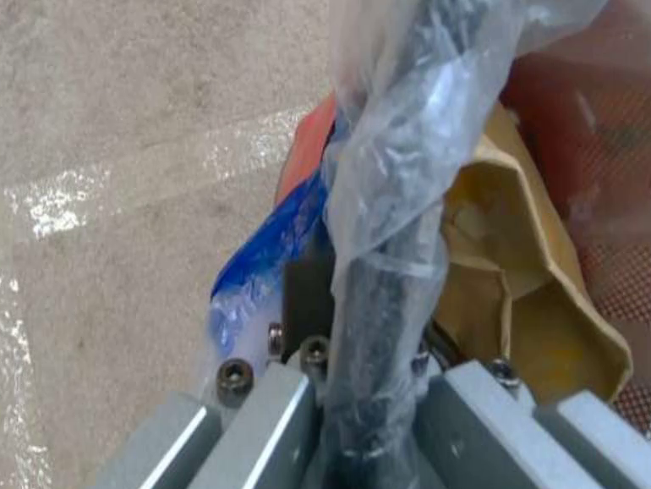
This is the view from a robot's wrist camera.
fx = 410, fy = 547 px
Input: How far is pixel <70, 415> from me, looking through this camera? In mm, please.
Output: 363
Input: What distance is pixel <84, 210> from the camera at? In mm, please.
Output: 380
Input: Given pixel <37, 206> and pixel <286, 80>, return the one closer to the camera.
Output: pixel <37, 206>
Input: Quick check: how far is pixel <70, 415> from pixel <37, 206>? In mm, please.
Output: 151
Input: From the camera, how far is pixel <113, 233>? In mm, please.
Output: 386
